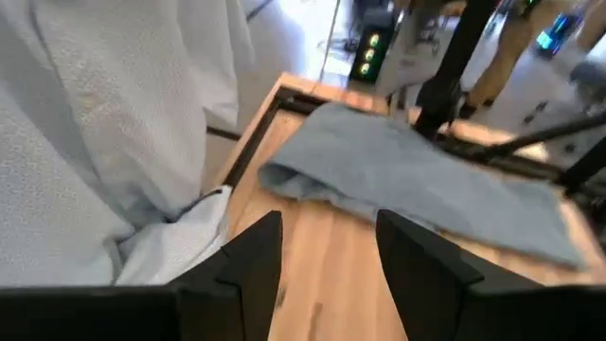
[INFO] pixel 448,256 z distance from camera (millimeters): 71
[INFO] pixel 369,184 depth (millimeters): 580
[INFO] depth at pixel 372,48 (millimeters): 2648
[INFO] viewer distance to pixel 154,49 (millimeters): 319
[INFO] pixel 186,262 camera distance (millimeters): 415
[INFO] nearer the camera, pixel 184,80 or pixel 134,71: pixel 134,71
